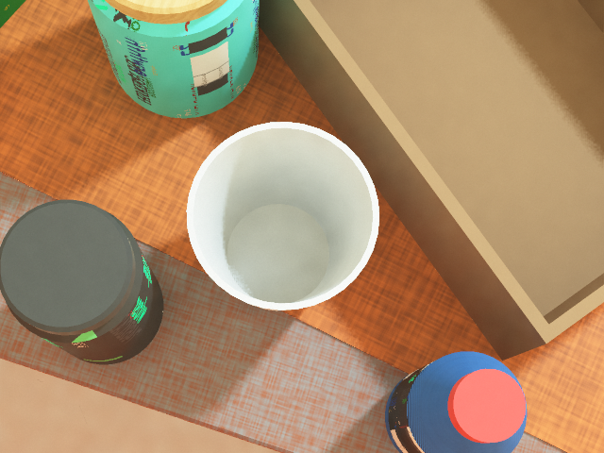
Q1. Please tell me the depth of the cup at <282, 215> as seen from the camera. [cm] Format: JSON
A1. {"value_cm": 59.2}

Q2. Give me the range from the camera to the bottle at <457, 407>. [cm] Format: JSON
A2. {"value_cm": 43.9}

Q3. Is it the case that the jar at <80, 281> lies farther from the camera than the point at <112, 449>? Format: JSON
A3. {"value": false}

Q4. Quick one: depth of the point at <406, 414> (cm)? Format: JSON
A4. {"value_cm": 49.5}

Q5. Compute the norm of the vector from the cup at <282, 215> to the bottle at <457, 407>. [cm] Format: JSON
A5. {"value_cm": 18.7}

